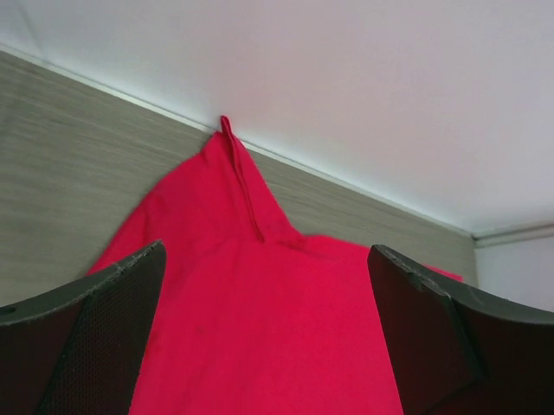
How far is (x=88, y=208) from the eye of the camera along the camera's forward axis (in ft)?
1.06

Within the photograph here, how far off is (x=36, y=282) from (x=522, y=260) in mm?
815

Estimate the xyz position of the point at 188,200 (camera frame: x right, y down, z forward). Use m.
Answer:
(-0.099, -0.010, 0.377)

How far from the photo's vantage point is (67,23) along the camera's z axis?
0.30 m

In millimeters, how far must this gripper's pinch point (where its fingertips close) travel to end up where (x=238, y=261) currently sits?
249

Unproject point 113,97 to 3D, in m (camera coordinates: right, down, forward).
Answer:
(-0.177, -0.121, 0.363)

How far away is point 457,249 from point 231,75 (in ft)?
1.86

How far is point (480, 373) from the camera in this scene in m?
0.07

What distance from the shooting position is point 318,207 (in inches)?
19.27

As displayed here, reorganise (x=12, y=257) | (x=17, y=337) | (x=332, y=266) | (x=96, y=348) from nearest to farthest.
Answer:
(x=17, y=337) < (x=96, y=348) < (x=12, y=257) < (x=332, y=266)

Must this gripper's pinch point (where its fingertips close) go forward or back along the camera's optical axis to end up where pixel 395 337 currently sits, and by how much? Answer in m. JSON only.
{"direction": "back", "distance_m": 0.027}

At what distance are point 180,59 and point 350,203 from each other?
0.32m

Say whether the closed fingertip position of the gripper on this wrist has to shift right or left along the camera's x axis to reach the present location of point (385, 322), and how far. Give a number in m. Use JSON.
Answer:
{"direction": "right", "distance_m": 0.045}

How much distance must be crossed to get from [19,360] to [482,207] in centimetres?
69.1

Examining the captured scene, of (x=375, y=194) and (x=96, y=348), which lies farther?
(x=375, y=194)

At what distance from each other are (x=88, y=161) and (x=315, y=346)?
0.33 meters

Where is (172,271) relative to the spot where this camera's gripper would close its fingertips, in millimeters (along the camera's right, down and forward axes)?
(-104, 45, 196)

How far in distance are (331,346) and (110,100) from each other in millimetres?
392

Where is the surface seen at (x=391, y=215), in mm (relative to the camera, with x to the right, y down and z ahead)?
(195, 11, 581)

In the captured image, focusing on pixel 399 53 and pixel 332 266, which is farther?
pixel 332 266

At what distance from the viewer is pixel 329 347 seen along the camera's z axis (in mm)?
433

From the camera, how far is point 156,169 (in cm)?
37.0

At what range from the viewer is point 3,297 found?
270 millimetres

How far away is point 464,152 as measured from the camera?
0.45 m

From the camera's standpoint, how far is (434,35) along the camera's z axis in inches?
11.15

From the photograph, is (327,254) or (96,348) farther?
(327,254)

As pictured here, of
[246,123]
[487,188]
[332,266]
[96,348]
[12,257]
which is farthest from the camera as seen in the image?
[487,188]
